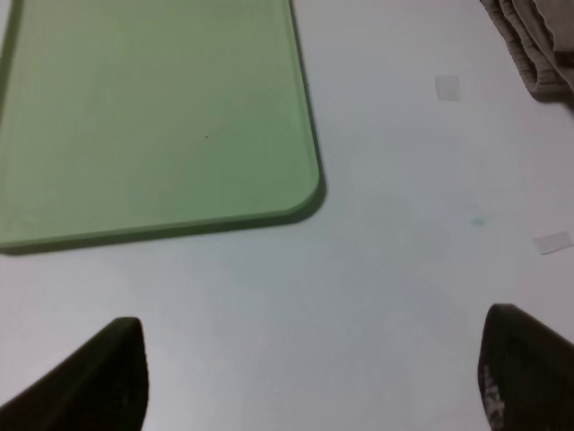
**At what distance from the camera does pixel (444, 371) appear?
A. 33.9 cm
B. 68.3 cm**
A.

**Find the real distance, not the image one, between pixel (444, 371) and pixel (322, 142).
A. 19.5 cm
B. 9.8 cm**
A.

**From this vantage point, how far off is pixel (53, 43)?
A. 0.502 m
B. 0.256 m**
A.

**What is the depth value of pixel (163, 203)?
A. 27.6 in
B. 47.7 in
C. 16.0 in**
C.

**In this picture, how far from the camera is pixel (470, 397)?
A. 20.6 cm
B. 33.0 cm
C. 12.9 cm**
B.

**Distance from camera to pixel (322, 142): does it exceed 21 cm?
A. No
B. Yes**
B.

